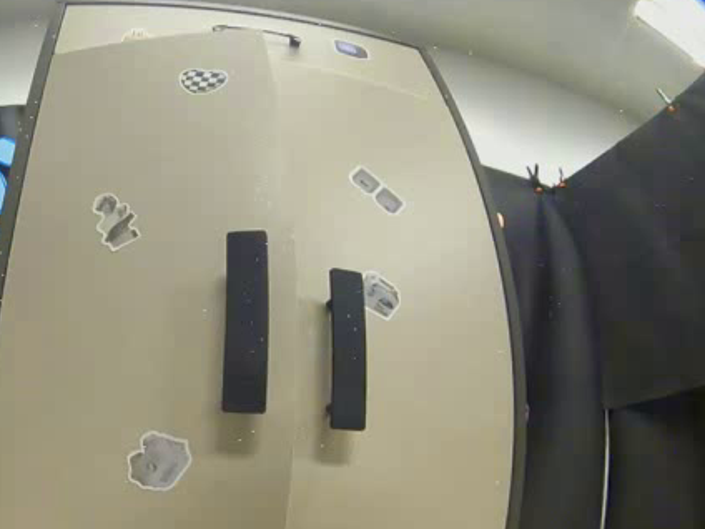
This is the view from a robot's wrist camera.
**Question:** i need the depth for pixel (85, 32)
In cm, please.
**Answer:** 59.0

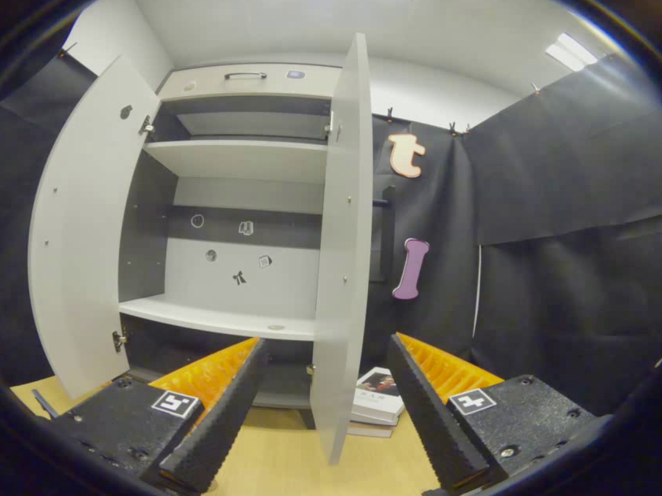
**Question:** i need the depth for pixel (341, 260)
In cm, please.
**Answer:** 27.7

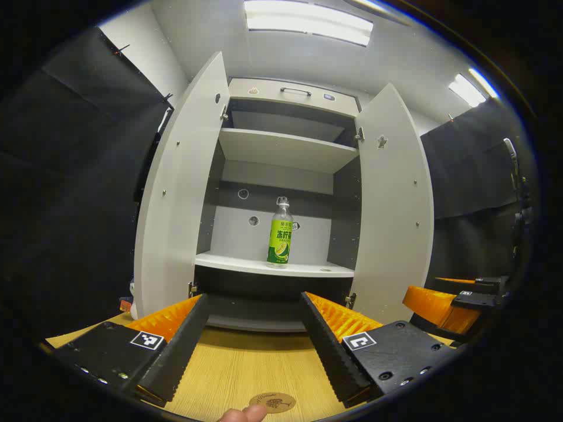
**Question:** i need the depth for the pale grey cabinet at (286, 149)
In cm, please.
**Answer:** 62.7

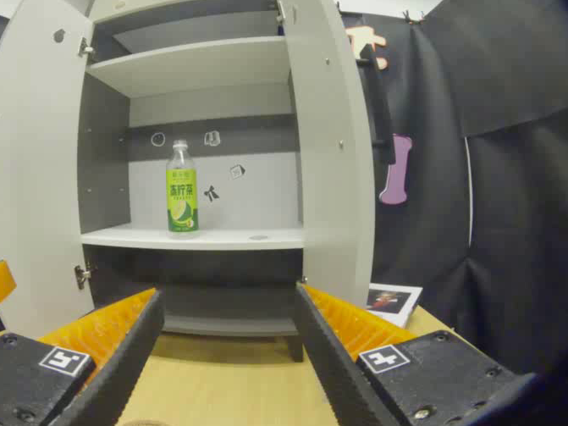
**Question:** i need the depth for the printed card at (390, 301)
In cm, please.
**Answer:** 54.8

